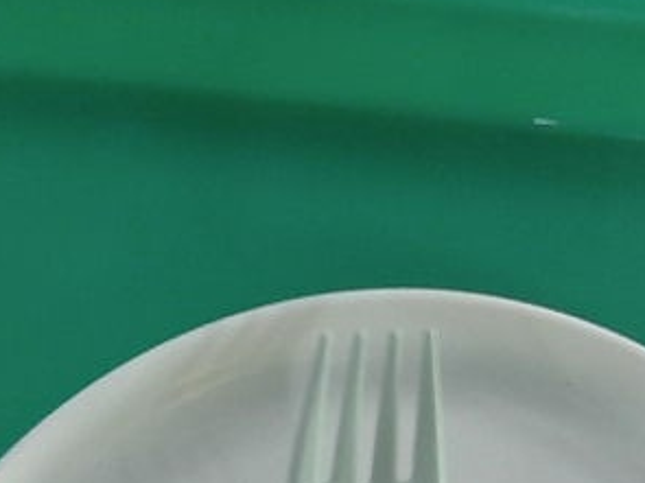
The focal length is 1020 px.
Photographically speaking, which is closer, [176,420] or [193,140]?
[176,420]

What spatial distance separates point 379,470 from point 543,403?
0.107 feet

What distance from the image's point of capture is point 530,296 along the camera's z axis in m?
0.20

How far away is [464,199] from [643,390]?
0.05 meters

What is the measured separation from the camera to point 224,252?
190 millimetres

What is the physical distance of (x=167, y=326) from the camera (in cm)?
18.7

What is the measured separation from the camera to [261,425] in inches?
6.93

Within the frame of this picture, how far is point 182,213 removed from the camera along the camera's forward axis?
19.0cm

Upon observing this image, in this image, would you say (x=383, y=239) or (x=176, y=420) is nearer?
(x=176, y=420)

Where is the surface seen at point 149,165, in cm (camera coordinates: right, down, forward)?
(-3.2, -1.4, 19.1)

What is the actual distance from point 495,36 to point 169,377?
3.10 inches

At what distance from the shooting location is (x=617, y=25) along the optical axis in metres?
0.17

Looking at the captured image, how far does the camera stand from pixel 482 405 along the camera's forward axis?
0.18 m

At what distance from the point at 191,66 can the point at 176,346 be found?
54 millimetres

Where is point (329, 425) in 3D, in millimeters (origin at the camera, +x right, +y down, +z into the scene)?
(1, 32, 177)

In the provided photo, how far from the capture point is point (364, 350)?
175mm

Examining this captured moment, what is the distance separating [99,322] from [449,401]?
0.215 ft

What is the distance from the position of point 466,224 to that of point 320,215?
0.092ft

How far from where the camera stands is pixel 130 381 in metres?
0.16

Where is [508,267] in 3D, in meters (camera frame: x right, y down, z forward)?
(0.035, 0.005, 0.195)
